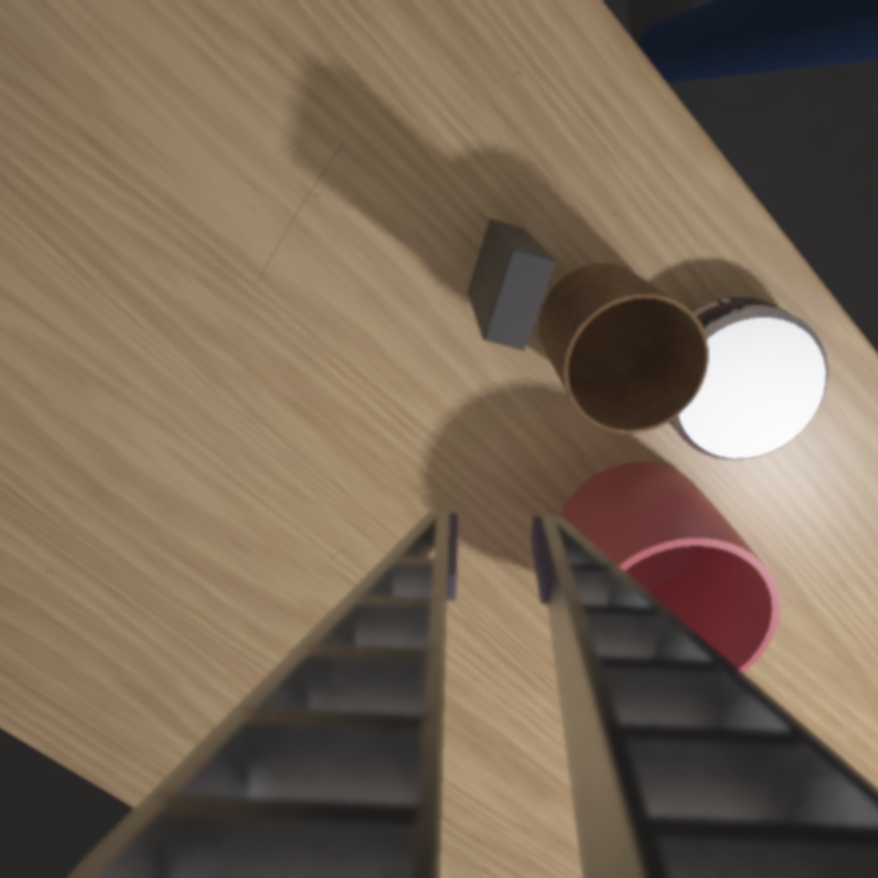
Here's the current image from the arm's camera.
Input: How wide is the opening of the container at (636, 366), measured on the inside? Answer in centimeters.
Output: 6.3 cm.
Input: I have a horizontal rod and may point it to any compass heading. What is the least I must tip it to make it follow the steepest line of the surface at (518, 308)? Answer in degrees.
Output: 0 degrees.
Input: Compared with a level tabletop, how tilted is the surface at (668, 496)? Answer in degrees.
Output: 88 degrees.
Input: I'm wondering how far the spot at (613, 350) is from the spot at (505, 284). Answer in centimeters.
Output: 12.7 cm.
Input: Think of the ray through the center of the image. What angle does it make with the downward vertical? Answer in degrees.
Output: 23 degrees.
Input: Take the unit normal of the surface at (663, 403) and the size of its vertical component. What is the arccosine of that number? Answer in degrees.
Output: 90 degrees.
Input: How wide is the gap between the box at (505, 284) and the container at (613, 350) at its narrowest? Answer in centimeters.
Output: 2.2 cm.
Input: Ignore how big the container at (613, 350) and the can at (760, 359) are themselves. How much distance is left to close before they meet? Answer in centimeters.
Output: 0.5 cm.
